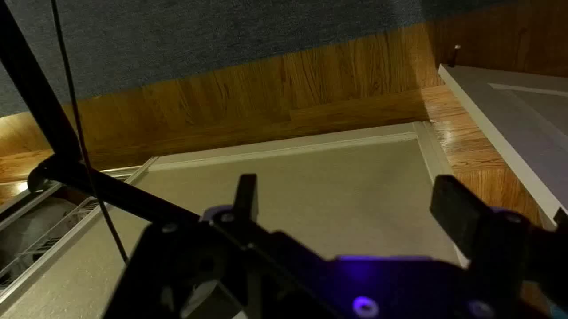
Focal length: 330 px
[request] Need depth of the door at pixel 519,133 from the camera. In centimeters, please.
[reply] The depth is 70.8 cm.
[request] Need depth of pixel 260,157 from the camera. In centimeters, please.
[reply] The depth is 145.8 cm.
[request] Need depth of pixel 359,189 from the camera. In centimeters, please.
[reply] The depth is 106.7 cm.
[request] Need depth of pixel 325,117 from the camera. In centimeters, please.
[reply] The depth is 144.4 cm.
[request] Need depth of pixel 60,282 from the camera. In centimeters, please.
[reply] The depth is 101.0 cm.
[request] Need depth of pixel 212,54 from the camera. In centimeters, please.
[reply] The depth is 138.6 cm.
